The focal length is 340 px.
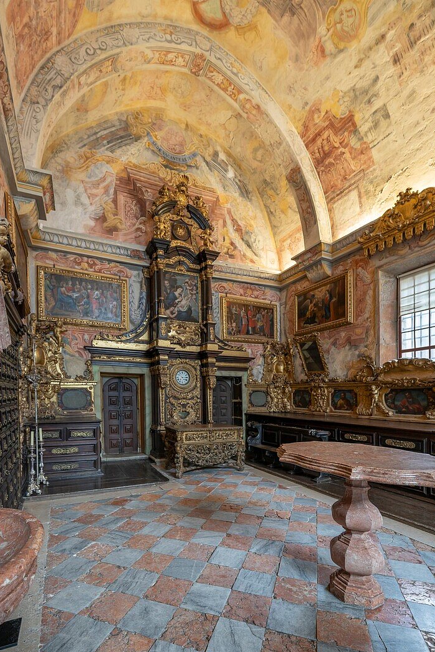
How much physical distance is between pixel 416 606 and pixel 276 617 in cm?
121

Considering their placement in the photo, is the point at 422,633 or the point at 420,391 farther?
the point at 420,391

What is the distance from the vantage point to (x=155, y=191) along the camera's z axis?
10258 mm

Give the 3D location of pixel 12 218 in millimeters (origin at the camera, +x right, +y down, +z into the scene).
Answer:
(-3434, -1799, 5645)

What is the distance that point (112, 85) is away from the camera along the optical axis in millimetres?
8815

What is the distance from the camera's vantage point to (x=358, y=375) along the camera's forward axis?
27.1 ft

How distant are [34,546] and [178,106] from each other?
11707mm

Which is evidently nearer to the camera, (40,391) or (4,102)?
(4,102)

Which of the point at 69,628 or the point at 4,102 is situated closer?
the point at 69,628

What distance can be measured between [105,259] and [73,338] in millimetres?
2296

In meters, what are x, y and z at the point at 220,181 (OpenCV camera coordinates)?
(0.08, -4.79, 11.32)

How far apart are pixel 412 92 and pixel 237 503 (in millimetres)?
8899

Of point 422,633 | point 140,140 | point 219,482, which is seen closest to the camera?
point 422,633

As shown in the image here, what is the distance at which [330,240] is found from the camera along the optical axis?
31.6ft

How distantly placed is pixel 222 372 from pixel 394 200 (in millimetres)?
6259

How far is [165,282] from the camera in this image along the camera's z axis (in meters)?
9.59

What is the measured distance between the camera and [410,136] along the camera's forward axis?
7.59 metres

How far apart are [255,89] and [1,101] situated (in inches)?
280

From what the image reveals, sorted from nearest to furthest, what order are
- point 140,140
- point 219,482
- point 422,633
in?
point 422,633 < point 219,482 < point 140,140

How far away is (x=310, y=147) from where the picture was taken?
9.63 meters

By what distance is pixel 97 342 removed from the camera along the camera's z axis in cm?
864

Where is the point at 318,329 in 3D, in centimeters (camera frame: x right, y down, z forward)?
(288, 10, 972)

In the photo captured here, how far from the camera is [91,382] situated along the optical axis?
8453mm
